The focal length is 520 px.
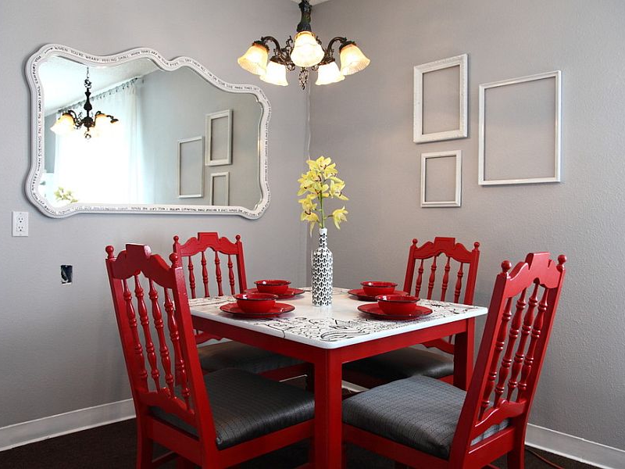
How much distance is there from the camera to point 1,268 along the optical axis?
2.45 metres

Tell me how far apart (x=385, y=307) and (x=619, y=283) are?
123 cm

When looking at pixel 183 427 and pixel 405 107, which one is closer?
pixel 183 427

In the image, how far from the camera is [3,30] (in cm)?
241

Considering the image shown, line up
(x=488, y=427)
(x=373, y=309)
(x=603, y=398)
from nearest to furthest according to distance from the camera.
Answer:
(x=488, y=427) < (x=373, y=309) < (x=603, y=398)

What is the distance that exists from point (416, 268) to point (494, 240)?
20.4 inches

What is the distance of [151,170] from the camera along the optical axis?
115 inches

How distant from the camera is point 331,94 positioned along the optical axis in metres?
3.63

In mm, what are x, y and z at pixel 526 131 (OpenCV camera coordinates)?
(1072, -516, 2651)

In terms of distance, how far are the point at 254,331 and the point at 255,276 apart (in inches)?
65.6

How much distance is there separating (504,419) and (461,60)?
1974mm

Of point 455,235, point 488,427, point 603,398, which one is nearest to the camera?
point 488,427

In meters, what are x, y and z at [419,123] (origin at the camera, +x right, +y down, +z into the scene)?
(0.63, -0.65, 3.09)

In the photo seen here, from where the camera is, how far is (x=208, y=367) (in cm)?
232

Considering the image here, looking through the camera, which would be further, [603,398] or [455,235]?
[455,235]

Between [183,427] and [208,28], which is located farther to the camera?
[208,28]

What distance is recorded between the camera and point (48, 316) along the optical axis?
2.60 meters

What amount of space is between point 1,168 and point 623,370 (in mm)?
2995

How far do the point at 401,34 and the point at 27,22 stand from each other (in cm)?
204

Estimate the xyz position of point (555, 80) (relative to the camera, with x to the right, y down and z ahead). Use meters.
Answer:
(1.17, -0.74, 2.55)

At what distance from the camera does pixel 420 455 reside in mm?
1575

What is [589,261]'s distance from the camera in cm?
248

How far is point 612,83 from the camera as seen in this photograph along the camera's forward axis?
7.87 ft
